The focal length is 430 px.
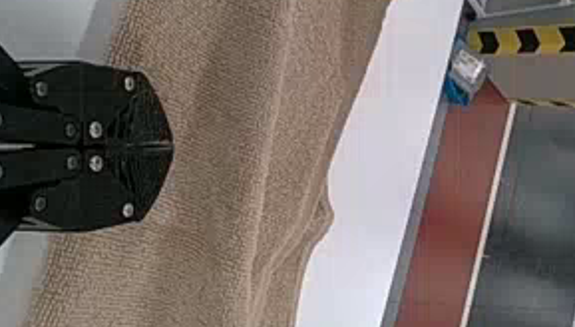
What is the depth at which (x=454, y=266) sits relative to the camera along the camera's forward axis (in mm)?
2444

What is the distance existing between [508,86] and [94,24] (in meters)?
2.690

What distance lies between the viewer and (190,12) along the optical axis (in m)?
0.211

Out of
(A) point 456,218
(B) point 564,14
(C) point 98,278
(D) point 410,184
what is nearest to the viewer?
(C) point 98,278

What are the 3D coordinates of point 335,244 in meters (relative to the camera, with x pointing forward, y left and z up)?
(0.325, -0.036, -0.060)

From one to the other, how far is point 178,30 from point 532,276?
4.259m

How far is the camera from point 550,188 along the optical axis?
12.228 ft

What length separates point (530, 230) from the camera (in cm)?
345.0

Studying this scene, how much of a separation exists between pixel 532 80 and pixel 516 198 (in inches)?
44.66

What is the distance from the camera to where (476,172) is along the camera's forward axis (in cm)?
250.2

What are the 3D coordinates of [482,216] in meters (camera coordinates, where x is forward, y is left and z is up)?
(2.664, -1.234, -0.334)

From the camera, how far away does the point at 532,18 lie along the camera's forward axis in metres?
1.903

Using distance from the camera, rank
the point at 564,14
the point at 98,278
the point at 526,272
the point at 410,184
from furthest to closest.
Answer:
the point at 526,272
the point at 564,14
the point at 410,184
the point at 98,278

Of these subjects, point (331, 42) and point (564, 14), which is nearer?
point (331, 42)

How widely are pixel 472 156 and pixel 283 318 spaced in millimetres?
2400

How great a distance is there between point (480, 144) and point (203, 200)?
8.379 ft

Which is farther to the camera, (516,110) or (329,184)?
(516,110)

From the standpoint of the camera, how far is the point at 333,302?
0.332 meters

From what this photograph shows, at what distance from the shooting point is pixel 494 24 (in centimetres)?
203.5

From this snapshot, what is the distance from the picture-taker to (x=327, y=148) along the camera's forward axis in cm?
27.9

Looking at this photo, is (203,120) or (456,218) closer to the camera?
(203,120)

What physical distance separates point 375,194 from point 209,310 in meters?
0.177

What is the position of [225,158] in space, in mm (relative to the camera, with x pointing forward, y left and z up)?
(221, 31, 3)
